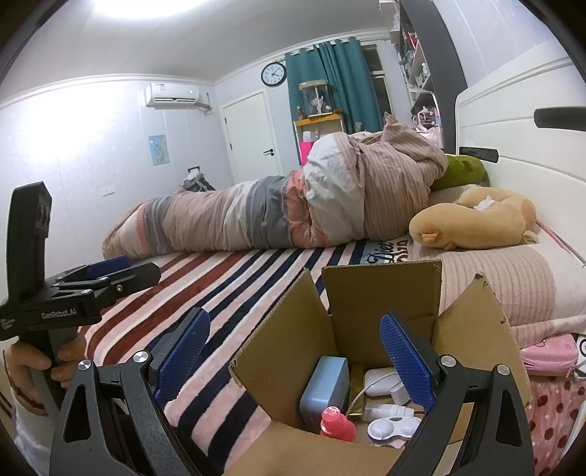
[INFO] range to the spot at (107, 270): 182 mm
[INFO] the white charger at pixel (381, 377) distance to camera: 226 mm
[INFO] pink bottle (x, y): (337, 421)
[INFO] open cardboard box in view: YES
